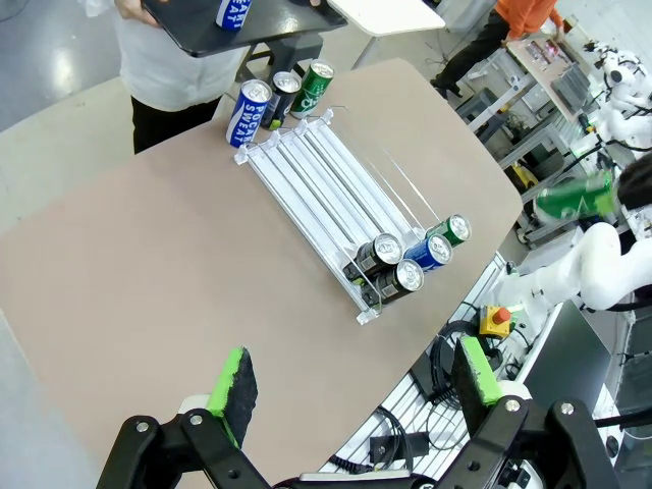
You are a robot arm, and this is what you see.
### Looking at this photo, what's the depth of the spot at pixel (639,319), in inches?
107.9

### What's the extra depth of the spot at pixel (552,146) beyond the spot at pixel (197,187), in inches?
70.6

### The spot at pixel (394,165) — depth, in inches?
32.1

